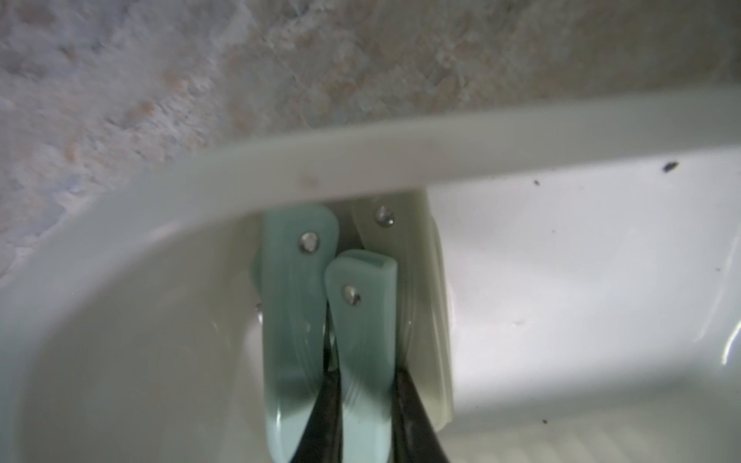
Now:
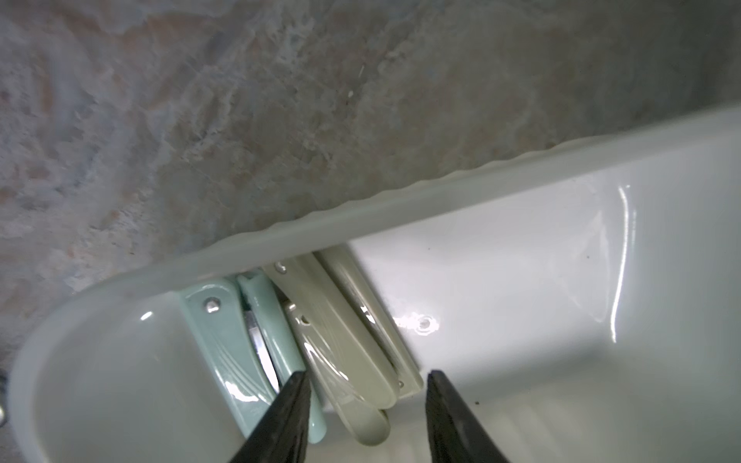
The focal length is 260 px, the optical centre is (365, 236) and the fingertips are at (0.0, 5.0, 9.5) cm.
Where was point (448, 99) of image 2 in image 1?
[634, 33]
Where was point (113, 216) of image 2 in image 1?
[144, 110]
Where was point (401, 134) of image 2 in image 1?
[563, 71]
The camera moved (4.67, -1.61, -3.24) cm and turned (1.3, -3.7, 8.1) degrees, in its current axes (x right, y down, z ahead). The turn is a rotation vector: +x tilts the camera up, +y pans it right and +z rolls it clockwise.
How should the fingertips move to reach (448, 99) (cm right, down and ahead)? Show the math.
Same point in image 1: (634, 33)
Lens distortion: small
Corrected for the turn = (634, 33) rotated by (-1.3, 3.7, -8.1) degrees = (632, -10)
Parallax in x = 632 - 448 = 184 px
Pixels from centre = 632 - 365 = 267 px
Depth = (focal length * move right - pixels from centre * move ahead) / parallax = (260 * 4.67 - 267 * (-3.24)) / 184 = (1214.2 - (-865.08)) / 184 = 2079.28 / 184 = 11.3 cm
Right of the camera: about 3.6 cm
Down from the camera: about -5.6 cm
From the fingertips = (right, down, depth) - fingertips = (3.6, -5.6, 11.3) - (0.0, 5.0, 9.5) = (3.6, -10.6, 1.8) cm
Would the fingertips close on that exact spot? no
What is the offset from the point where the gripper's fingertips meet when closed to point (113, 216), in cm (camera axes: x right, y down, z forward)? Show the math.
Same point in image 1: (144, 110)
Lens distortion: small
Corrected for the turn = (144, 110) rotated by (-1.3, 3.7, -8.1) degrees = (159, 153)
Parallax in y = 153 - 216 = -63 px
Pixels from centre = 153 - 236 = -83 px
Depth = (focal length * move down - pixels from centre * move ahead) / parallax = (260 * (-1.61) - (-83) * (-3.24)) / (-63) = (-418.6 - 268.92) / (-63) = -687.52 / (-63) = 10.9 cm
Right of the camera = (x - centre x) * depth / focal length = (113 - 365) * 10.9 / 260 = -10.6 cm
Down from the camera = (y - centre y) * depth / focal length = (216 - 236) * 10.9 / 260 = -0.8 cm
From the fingertips = (right, down, depth) - fingertips = (-10.6, -0.8, 10.9) - (0.0, 5.0, 9.5) = (-10.6, -5.8, 1.4) cm
Would the fingertips close on that exact spot? no
